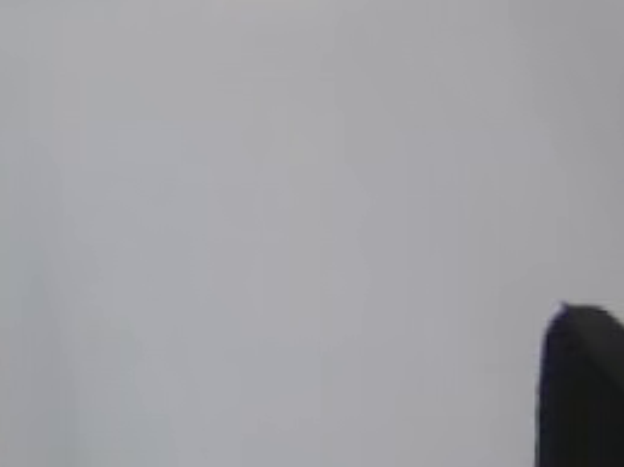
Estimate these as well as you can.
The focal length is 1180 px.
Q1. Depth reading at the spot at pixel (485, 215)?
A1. 44.7 centimetres

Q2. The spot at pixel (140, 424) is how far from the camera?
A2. 39.2 centimetres

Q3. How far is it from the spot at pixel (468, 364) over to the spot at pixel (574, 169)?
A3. 9.6 centimetres

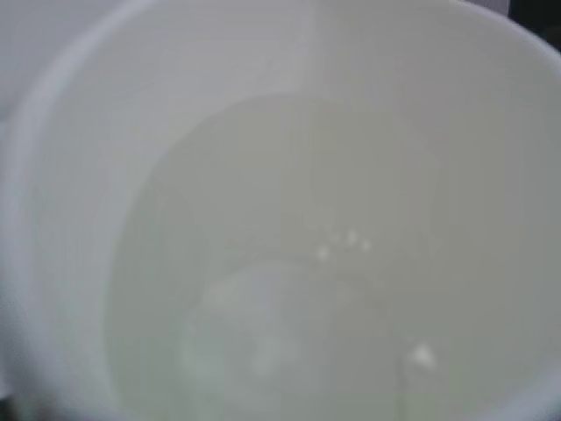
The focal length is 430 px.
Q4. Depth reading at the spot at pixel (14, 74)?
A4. 33.4 centimetres

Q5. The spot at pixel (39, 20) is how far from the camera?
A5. 33.3 centimetres

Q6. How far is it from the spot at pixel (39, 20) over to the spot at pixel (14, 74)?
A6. 4.5 centimetres

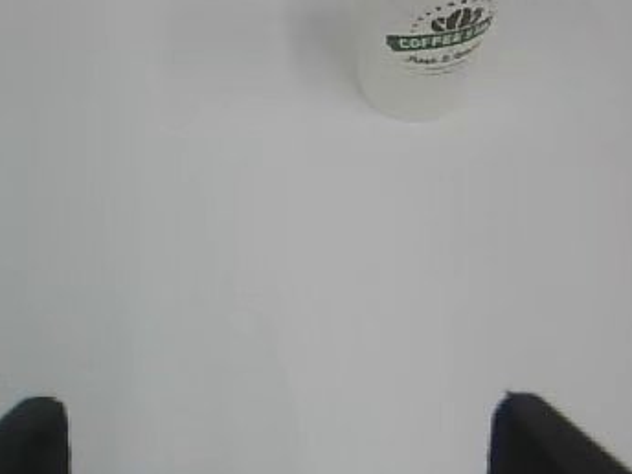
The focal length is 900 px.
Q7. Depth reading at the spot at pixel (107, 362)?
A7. 39.0 centimetres

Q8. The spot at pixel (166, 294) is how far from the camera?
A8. 41.2 centimetres

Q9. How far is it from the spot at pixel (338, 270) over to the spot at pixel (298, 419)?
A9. 7.7 centimetres

